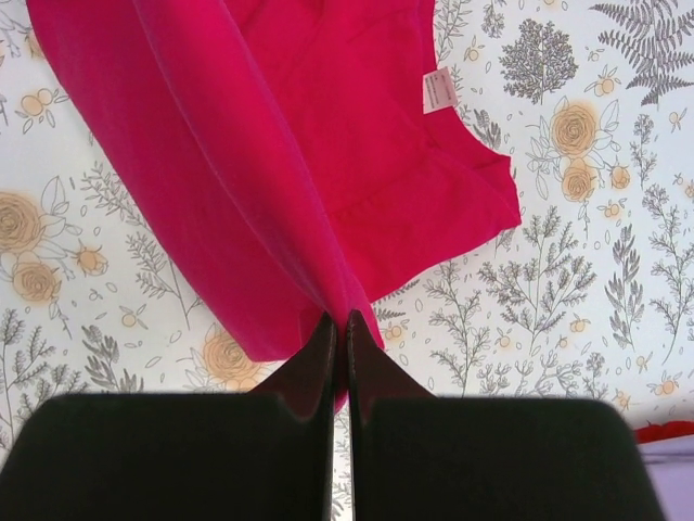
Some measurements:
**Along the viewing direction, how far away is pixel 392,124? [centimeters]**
It's about 29.8 centimeters away.

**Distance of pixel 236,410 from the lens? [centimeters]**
Roughly 3.3 centimeters.

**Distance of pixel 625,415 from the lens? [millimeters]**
The camera is 381 millimeters from pixel 625,415.

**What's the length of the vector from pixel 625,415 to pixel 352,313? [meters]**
Approximately 0.365 meters.

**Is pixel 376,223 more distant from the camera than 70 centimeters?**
no

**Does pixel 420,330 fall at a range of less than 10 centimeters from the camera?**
no

